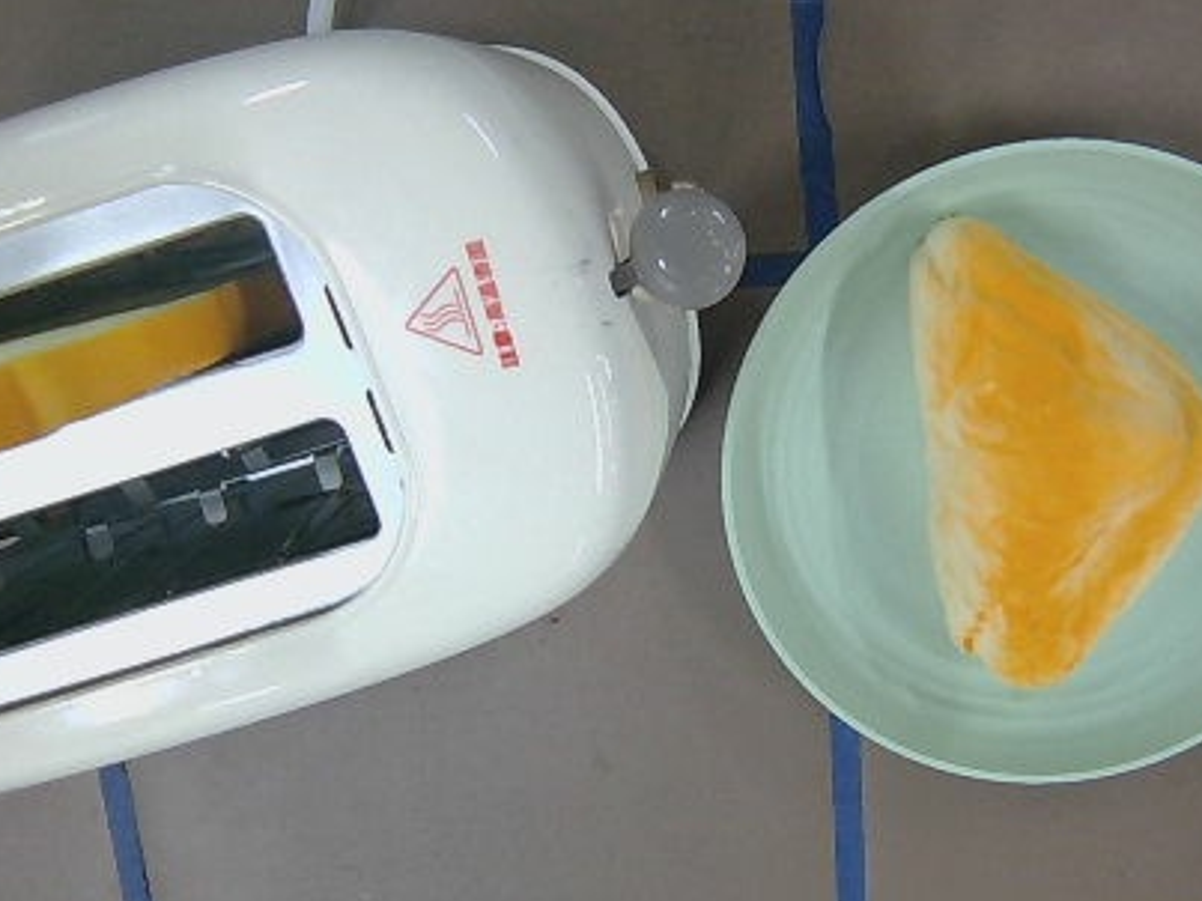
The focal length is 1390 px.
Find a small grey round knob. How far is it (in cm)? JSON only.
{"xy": [687, 240], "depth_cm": 28.0}
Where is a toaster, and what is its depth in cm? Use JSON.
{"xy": [249, 377], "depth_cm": 27.2}
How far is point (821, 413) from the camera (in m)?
0.422
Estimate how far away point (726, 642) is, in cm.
45.0
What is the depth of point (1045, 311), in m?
0.385
